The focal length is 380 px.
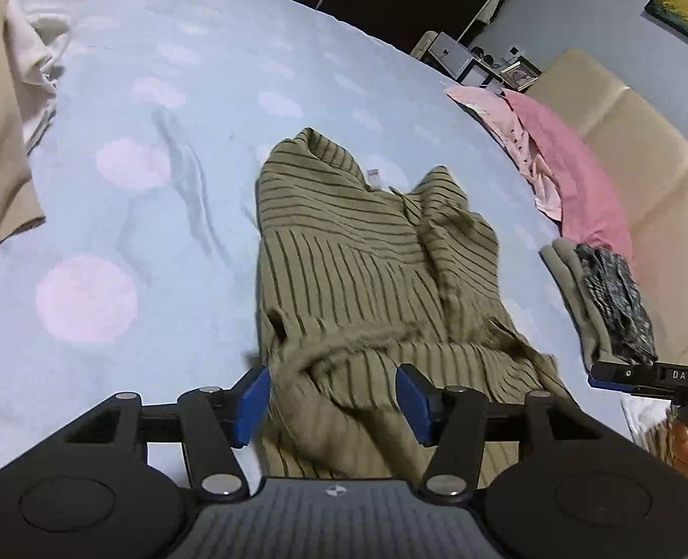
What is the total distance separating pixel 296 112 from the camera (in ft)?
1.587

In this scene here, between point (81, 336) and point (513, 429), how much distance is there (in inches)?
8.87

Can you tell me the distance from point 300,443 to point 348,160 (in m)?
0.301

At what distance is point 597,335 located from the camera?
1.682 ft

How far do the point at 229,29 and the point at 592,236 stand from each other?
0.947 meters

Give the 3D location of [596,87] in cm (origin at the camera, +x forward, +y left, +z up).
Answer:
(120.5, -108.0, 81.4)

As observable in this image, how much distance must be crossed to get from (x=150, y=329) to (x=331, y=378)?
121 mm

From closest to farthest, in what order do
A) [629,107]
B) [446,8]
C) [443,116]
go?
[443,116], [629,107], [446,8]

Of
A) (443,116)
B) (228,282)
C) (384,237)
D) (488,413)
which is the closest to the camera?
(488,413)

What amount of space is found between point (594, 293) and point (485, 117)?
74.7cm

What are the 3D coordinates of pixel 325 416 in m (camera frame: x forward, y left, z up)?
(0.223, 0.011, -0.084)

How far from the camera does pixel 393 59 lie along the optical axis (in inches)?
42.11

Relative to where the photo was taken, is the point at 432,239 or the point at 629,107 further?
the point at 629,107

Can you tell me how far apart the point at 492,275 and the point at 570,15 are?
201.7 centimetres

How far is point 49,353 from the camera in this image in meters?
0.170

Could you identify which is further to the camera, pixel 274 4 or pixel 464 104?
pixel 464 104

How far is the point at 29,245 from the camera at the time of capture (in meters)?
0.195

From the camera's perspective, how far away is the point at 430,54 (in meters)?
1.736

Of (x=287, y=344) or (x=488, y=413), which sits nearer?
(x=488, y=413)

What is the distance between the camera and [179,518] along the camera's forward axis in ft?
0.153

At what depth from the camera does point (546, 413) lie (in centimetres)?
8.0

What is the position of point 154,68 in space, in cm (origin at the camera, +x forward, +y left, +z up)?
(38.7, 23.8, 26.8)

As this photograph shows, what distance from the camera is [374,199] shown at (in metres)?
0.398
